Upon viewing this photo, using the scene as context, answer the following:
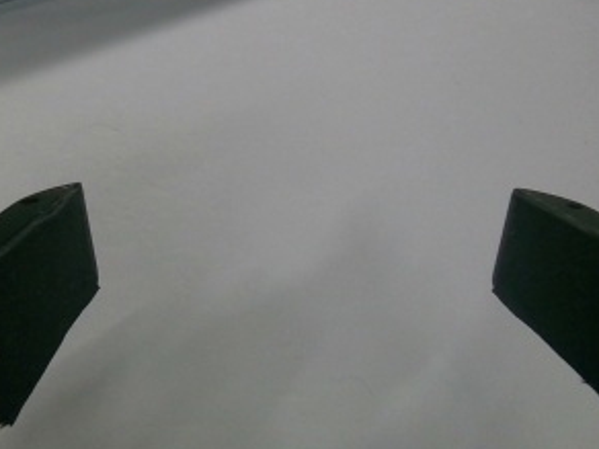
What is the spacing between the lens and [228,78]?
0.179 metres

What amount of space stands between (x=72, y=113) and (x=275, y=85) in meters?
0.079

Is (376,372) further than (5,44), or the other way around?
(5,44)

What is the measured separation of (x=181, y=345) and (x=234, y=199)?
0.170 ft

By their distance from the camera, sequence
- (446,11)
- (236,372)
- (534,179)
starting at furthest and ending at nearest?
1. (446,11)
2. (534,179)
3. (236,372)

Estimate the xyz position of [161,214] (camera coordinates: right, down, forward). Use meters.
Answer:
(-0.045, -0.003, 0.141)

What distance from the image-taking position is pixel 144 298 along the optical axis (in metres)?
0.127

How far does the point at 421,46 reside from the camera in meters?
0.217

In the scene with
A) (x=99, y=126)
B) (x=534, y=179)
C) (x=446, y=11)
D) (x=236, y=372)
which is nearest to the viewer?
(x=236, y=372)

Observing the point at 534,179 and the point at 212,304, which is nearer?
the point at 212,304

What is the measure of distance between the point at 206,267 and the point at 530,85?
17.9 centimetres

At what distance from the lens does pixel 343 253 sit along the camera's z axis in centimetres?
14.9

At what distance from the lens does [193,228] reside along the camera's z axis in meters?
0.141

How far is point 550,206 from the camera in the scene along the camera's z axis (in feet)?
0.286

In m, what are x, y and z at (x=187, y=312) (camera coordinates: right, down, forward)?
(-0.032, 0.025, 0.127)

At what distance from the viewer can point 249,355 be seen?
0.125 meters

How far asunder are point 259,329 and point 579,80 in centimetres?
20.6

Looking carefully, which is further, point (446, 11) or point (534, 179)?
point (446, 11)

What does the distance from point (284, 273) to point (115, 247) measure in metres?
0.052

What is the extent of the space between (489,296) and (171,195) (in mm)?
111

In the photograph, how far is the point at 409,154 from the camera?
7.02 inches

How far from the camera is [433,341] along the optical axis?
140mm

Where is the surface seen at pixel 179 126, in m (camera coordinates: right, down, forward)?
(-0.045, -0.036, 0.161)
